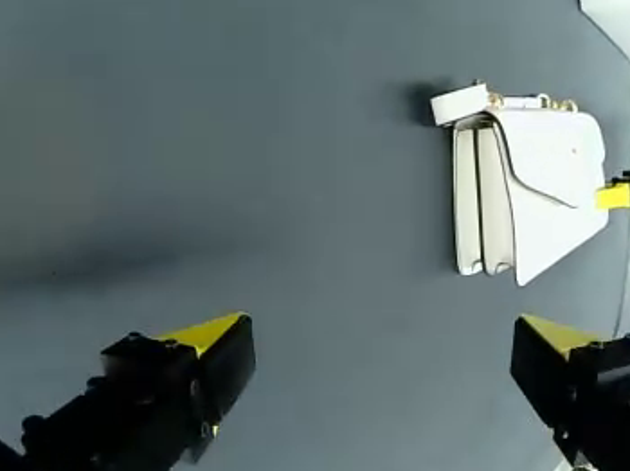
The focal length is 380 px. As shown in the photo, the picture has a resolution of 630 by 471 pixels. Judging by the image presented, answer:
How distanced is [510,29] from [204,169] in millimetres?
327

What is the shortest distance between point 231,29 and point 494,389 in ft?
1.45

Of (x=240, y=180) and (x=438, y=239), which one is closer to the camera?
(x=240, y=180)

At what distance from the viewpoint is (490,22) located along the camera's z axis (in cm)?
29.1

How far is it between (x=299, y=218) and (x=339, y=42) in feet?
0.38

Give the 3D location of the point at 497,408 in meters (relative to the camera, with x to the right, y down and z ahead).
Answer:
(0.217, 0.227, 0.405)

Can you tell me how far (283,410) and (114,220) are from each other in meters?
0.17

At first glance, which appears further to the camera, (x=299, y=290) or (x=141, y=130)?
(x=299, y=290)

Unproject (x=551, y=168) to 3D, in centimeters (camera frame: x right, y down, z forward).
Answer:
(19.6, -5.3, 27.0)

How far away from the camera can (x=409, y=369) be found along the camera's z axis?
11.97 inches

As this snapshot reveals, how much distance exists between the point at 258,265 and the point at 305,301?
41 mm

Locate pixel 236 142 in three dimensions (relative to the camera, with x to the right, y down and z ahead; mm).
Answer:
(-44, -50, 203)

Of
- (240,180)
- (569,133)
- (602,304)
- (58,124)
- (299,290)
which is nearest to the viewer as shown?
(58,124)

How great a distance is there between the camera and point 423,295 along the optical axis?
0.975ft

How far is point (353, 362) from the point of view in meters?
0.27

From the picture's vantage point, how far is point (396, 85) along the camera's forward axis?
25.0 cm

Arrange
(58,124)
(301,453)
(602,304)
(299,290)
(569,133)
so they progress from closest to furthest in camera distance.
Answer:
(58,124), (299,290), (301,453), (569,133), (602,304)

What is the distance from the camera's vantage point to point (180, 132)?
0.613 feet

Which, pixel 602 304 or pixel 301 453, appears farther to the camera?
pixel 602 304

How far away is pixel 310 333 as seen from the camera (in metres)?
0.25

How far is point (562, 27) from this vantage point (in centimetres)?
36.7

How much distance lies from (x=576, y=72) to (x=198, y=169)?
1.655 feet

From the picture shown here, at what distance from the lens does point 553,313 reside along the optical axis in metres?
0.44
